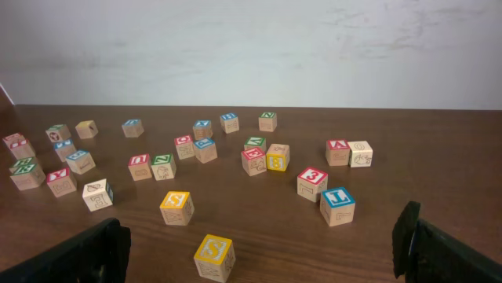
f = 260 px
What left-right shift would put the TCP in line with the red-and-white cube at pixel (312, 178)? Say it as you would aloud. Right eight centimetres.
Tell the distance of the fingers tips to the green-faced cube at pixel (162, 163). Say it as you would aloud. Thirty-four centimetres.
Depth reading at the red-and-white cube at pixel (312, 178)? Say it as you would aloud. Thirty-four centimetres.
